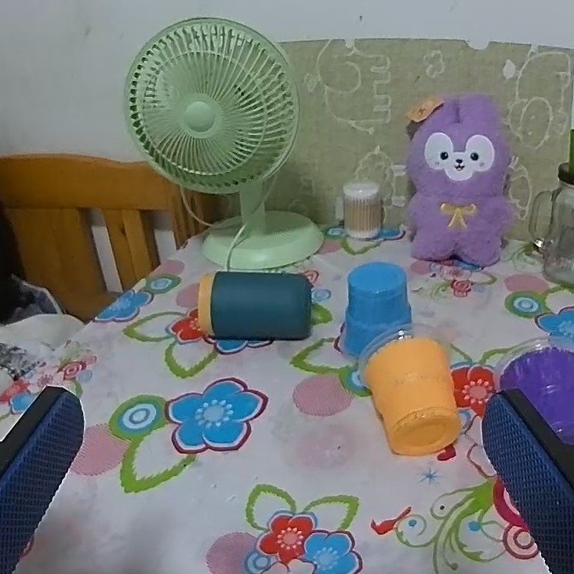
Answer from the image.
Operator: Starting at the dark teal cup at pixel column 260, row 306 and applying the offset to the orange cup at pixel column 413, row 394 twice, on which side of the orange cup at pixel column 413, row 394 do you land, right or left?
[A] right
[B] left
Robot: [A]
Operator: Suppose the blue cup at pixel column 374, row 306 gets bumped leftward in the photo. Does that move it toward the centre?
[A] no
[B] yes
Robot: [B]
Operator: Gust hitting the orange cup at pixel column 413, row 394 on its outward-facing side: would it move left or right in the photo?
[A] left
[B] right
Robot: [A]
Operator: If you stuck a marker halfway between the dark teal cup at pixel column 260, row 306 and the purple cup at pixel column 550, row 393, which side of the marker would the purple cup at pixel column 550, row 393 be on, right or left?
[A] right
[B] left
Robot: [A]
